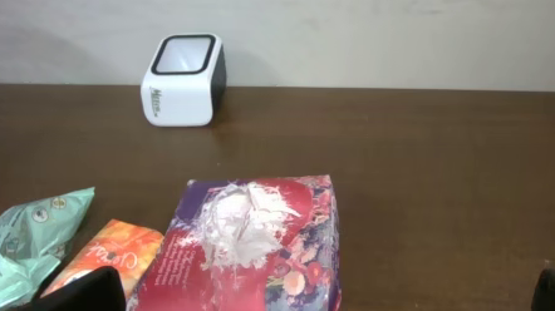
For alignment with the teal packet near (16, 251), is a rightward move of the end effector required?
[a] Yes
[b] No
[b] No

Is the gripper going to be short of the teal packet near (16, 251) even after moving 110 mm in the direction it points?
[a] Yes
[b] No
[a] Yes

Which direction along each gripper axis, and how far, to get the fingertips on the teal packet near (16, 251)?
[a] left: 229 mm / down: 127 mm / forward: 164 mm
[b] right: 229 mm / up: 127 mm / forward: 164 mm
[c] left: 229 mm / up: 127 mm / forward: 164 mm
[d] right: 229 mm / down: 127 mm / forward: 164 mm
[a] left: 229 mm / down: 127 mm / forward: 164 mm

